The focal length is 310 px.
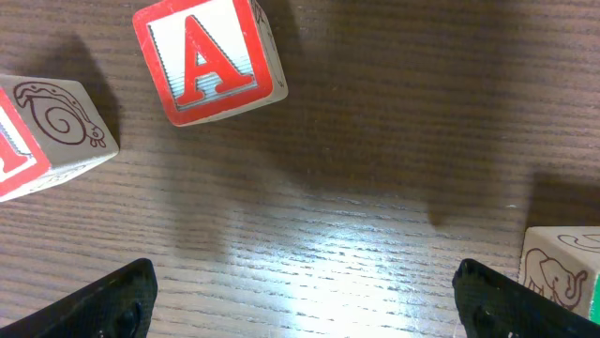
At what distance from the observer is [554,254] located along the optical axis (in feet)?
0.307

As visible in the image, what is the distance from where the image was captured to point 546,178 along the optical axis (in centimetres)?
10.6

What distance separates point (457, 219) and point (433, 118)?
1.50 inches

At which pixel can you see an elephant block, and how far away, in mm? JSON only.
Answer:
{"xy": [562, 273], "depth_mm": 90}

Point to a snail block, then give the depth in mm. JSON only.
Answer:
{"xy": [56, 123], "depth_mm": 93}

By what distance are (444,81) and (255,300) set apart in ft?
0.361

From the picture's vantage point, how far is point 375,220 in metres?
0.114

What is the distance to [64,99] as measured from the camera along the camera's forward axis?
10.0cm

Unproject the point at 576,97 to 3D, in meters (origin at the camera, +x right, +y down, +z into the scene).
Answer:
(0.090, -0.024, 0.099)

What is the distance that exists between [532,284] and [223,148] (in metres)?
0.119

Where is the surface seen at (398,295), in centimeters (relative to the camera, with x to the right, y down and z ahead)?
(3.8, 4.9, 12.0)

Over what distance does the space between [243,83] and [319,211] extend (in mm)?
58

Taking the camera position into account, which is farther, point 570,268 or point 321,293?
point 321,293

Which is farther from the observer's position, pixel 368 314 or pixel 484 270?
pixel 368 314

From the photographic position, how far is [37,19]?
0.356 ft

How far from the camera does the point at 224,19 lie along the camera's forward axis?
0.074 metres

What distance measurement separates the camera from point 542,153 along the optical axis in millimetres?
104

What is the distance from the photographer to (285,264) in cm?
12.1

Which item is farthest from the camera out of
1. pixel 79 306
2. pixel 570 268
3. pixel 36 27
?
pixel 36 27
